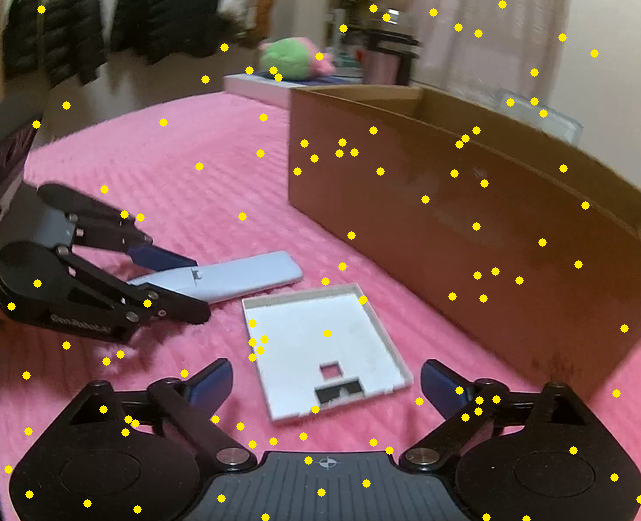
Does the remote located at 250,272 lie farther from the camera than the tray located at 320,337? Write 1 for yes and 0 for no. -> 1
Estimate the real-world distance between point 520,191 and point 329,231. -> 18.8 centimeters
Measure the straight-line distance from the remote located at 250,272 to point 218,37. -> 131.0 centimeters
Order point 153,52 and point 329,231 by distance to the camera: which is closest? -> point 329,231
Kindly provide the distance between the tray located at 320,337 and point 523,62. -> 211.6 centimeters
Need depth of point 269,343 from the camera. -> 19.5 centimeters
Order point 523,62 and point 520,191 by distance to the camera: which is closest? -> point 520,191
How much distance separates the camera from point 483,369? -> 19.1 centimeters
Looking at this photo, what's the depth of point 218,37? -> 106.5 centimeters
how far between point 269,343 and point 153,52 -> 135.9 centimeters
